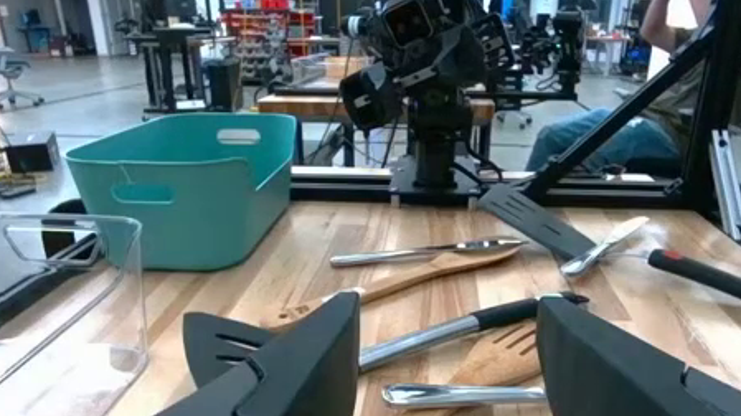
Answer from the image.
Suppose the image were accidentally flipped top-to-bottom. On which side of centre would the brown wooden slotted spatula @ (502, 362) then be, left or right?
Right
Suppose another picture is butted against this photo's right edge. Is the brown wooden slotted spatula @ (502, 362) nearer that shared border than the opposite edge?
Yes
